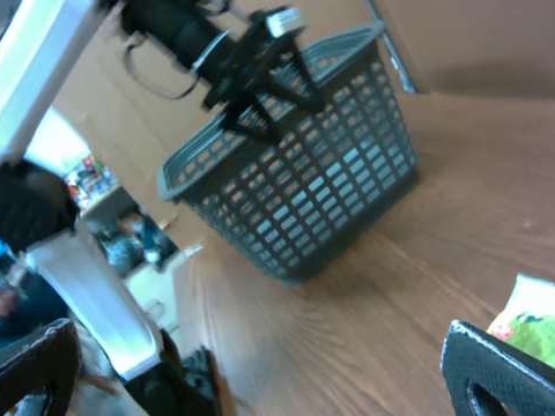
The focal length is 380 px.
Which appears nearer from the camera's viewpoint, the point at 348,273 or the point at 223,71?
the point at 223,71

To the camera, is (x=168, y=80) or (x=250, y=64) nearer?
(x=250, y=64)

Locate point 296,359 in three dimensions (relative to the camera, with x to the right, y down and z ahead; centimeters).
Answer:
(2.7, 22.1, 54.6)

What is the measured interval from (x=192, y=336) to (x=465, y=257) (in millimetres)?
517

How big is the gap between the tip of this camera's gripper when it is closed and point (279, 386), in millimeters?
485

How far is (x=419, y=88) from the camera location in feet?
3.213

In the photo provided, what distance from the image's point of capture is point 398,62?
960mm

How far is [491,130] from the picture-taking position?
68.5 cm

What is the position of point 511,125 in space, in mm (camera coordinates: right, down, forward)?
(405, -144, 664)

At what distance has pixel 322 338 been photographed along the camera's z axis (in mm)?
549

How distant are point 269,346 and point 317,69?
1.741ft

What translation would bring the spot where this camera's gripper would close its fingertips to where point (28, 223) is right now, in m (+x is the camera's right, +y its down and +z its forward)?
(-0.243, -0.019, 0.265)

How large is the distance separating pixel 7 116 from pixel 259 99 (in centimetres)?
26.6

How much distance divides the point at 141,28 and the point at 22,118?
0.144 meters

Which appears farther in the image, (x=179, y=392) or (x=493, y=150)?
(x=493, y=150)

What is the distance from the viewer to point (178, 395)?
479 mm

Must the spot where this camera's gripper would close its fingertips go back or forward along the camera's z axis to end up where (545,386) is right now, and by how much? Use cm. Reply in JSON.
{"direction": "back", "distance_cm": 3.0}

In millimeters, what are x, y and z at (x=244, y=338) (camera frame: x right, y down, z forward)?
(-58, 225, 648)

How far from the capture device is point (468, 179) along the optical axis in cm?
62.3

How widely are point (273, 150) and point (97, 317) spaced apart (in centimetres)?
31.7

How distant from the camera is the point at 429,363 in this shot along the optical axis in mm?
432

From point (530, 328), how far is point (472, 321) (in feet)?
0.382

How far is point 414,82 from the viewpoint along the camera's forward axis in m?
0.980

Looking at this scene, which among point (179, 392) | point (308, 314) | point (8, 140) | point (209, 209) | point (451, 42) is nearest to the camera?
point (8, 140)

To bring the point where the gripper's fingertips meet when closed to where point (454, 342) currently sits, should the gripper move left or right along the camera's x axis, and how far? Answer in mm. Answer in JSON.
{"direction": "right", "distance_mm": 48}

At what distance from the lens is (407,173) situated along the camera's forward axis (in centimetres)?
67.3

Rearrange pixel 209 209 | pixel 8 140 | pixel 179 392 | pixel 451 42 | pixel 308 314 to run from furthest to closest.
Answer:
1. pixel 451 42
2. pixel 308 314
3. pixel 209 209
4. pixel 179 392
5. pixel 8 140
